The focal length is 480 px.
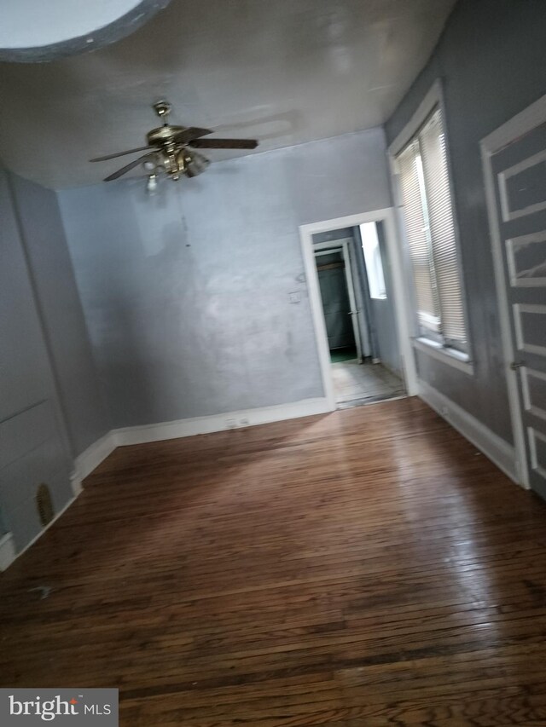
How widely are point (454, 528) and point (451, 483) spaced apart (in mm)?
603

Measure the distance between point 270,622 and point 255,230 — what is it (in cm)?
424

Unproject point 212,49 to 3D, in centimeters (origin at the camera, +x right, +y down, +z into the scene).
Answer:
(-37, -193, 296)

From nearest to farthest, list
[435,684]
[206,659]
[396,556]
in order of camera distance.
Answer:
1. [435,684]
2. [206,659]
3. [396,556]

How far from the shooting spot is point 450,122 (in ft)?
11.4

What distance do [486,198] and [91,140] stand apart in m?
3.19

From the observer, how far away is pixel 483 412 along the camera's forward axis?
3.66m

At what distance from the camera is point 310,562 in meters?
2.79

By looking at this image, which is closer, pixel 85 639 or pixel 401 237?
pixel 85 639

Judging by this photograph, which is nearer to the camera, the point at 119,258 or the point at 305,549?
the point at 305,549

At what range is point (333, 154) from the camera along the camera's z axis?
17.6ft

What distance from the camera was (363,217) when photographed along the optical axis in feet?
17.9

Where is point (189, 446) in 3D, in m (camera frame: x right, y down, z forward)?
(-0.96, 0.95, 5.54)

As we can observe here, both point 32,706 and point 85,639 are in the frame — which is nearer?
point 32,706

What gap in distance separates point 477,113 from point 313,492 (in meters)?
2.83

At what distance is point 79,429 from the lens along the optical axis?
5211 mm

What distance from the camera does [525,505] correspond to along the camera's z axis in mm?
2928

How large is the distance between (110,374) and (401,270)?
367cm

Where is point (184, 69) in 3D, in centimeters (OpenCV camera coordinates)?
(-58, -193, 315)

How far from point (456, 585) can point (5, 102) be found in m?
3.95

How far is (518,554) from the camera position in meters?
2.51

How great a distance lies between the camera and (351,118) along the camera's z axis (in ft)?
15.8

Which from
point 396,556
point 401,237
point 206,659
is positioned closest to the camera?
point 206,659
